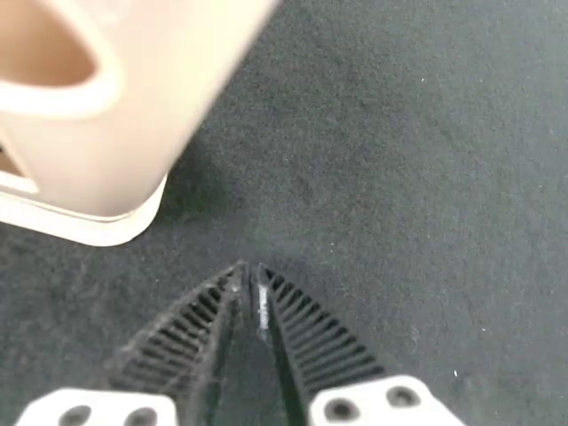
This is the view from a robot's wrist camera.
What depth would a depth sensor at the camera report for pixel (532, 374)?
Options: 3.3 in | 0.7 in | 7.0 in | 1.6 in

7.0 in

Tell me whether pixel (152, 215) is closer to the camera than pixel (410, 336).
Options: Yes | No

Yes

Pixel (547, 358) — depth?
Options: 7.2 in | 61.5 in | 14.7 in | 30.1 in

7.2 in

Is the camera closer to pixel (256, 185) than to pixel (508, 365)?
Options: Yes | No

Yes

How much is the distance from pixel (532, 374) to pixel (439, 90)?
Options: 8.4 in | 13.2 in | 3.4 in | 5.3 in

5.3 in

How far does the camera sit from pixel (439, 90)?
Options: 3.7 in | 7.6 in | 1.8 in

7.6 in

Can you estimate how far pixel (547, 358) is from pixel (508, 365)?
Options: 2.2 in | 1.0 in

1.0 in

